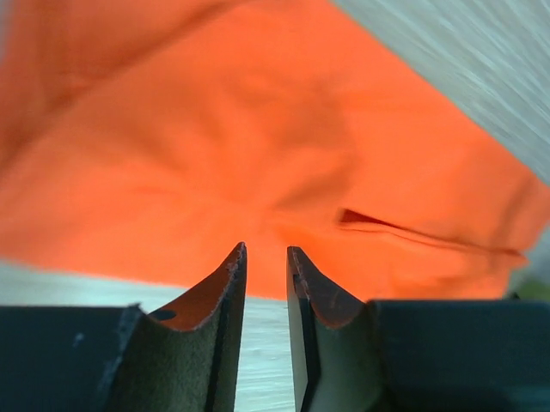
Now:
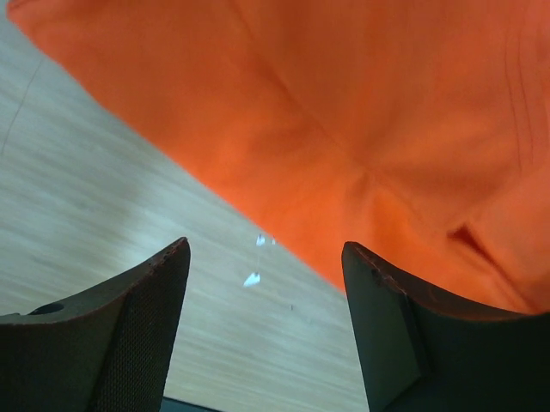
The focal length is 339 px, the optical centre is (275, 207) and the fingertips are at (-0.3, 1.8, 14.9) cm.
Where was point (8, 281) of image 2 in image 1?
out of view
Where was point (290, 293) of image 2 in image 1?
[252, 342]
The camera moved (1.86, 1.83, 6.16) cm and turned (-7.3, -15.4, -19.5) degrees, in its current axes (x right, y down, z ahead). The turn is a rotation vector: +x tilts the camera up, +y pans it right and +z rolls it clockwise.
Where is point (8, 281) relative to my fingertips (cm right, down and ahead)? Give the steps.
Same point in image 1: out of view, so can't triangulate
Depth by eye ≈ 25.6 cm
Right of the camera ≈ -20.6 cm
Down from the camera ≈ 5.6 cm
From the fingertips = (right, down, depth) − fingertips = (-20.6, 5.6, 25.6) − (-0.3, 1.8, 14.9) = (-20.3, 3.8, 10.7) cm
Between the fingers? no
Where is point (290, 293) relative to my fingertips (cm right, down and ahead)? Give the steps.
Same point in image 1: (252, 342)
Lens distortion: small
Without the rotation = (252, 342) rotated by (7.3, 15.4, 19.5) degrees = (306, 295)
Shift in x = 306 − 290 = 16 px
Pixels from centre = 306 − 275 = 31 px
Depth = (focal length × move right − pixels from centre × move ahead) / shift = (339 × 1.86 − 31 × 6.16) / 16 = (630.54 − 190.96) / 16 = 439.58 / 16 = 27.5 cm
Right of the camera = (x − centre x) × depth / focal length = (290 − 275) × 27.5 / 339 = 1.2 cm
Down from the camera = (y − centre y) × depth / focal length = (293 − 207) × 27.5 / 339 = 7.0 cm
From the fingertips = (right, down, depth) − fingertips = (1.2, 7.0, 27.5) − (-0.3, 1.8, 14.9) = (1.5, 5.2, 12.6) cm
Between the fingers? no
